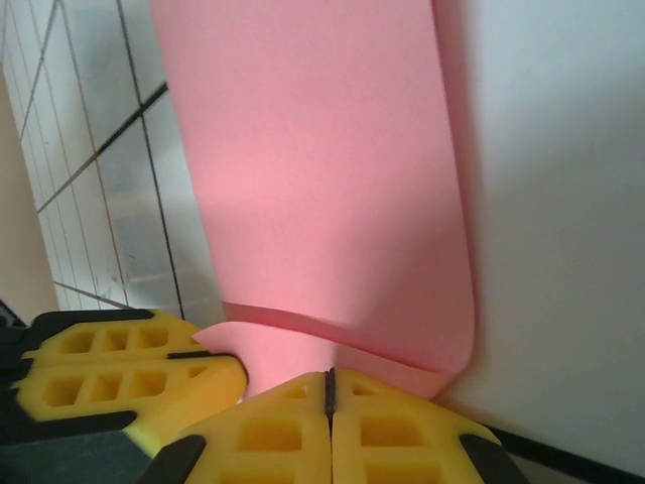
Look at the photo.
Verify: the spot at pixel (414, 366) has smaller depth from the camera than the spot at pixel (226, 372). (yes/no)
yes
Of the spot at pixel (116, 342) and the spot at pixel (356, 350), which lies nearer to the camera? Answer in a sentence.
The spot at pixel (356, 350) is closer to the camera.
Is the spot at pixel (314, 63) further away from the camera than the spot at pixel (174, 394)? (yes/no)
no
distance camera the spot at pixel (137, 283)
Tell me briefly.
23.2 cm from the camera.
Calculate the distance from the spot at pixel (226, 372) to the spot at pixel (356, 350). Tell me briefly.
Around 6.0 cm.
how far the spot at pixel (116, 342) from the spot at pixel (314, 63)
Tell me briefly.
Somewhere around 11.8 cm.
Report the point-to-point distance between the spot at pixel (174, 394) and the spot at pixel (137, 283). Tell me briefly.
approx 13.0 cm
